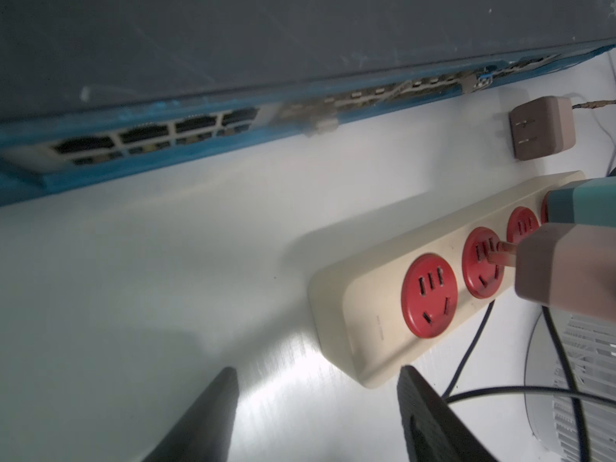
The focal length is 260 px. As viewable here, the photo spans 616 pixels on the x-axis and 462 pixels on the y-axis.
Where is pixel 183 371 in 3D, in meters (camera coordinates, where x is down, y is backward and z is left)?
(0.051, -0.102, 0.048)

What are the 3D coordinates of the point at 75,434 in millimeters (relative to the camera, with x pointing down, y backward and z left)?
(63, -88, 76)

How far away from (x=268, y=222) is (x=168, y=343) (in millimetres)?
59

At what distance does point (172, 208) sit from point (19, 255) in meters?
0.04

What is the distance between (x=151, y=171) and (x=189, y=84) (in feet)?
0.15

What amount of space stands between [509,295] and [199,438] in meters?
0.23

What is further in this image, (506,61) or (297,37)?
(506,61)

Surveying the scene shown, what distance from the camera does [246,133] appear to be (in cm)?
10.4

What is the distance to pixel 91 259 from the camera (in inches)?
3.56

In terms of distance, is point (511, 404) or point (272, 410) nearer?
point (272, 410)

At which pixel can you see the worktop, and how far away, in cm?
[148,280], 9.8 cm

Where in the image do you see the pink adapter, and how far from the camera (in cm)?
[572,267], 9.5 cm

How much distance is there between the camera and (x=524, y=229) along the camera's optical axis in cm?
15.6

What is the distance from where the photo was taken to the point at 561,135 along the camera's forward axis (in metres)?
0.19

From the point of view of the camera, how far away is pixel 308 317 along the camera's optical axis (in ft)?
0.41

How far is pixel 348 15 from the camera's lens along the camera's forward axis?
8.6cm

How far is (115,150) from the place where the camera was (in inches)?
3.09

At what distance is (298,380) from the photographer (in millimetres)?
122

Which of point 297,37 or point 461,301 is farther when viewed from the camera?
point 461,301

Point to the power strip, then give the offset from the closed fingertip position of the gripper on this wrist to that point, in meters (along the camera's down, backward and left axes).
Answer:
(368,315), offset (-0.018, -0.010, -0.021)
